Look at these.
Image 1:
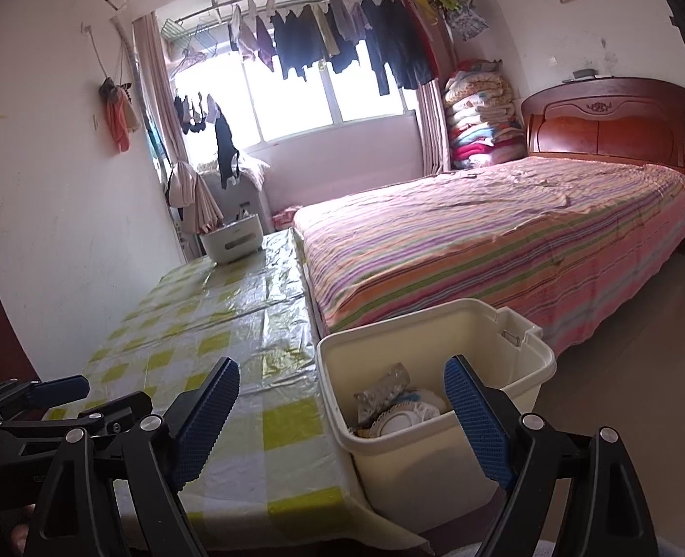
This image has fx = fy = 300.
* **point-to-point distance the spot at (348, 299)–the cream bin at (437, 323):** 0.153 m
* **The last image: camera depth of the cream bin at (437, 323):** 0.294 m
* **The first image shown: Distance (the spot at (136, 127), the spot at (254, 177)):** 1.048 m
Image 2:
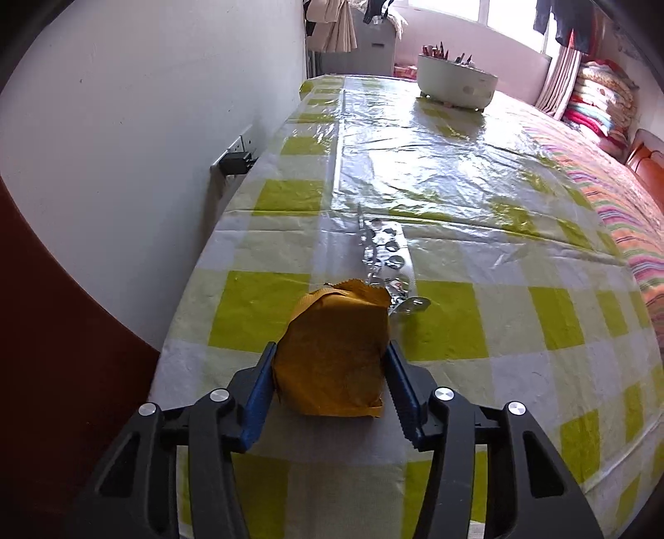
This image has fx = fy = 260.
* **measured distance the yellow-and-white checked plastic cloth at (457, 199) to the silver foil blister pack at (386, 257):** 0.118 m
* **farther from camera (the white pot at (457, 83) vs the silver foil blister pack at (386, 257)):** the white pot
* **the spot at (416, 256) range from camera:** 0.171 m
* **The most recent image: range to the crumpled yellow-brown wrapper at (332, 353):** 0.102 m
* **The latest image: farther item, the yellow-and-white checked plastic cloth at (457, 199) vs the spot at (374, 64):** the spot at (374, 64)
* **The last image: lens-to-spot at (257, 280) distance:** 0.159 m
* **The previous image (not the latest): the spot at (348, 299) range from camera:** 0.418 m
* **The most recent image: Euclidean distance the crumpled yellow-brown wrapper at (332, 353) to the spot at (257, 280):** 0.080 m
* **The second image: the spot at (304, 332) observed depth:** 0.100 m
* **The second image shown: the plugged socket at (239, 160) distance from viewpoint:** 0.481 m
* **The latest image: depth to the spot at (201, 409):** 0.064 m
